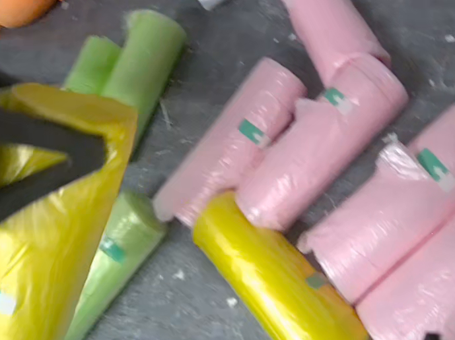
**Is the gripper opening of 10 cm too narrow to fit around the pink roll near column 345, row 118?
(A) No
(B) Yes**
A

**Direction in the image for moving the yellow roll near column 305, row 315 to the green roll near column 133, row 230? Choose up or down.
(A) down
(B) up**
B

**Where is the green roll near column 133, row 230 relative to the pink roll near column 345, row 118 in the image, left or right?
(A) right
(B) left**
B

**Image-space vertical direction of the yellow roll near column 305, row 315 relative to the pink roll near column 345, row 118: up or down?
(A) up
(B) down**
B

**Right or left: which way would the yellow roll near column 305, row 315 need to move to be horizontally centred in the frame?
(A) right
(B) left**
B

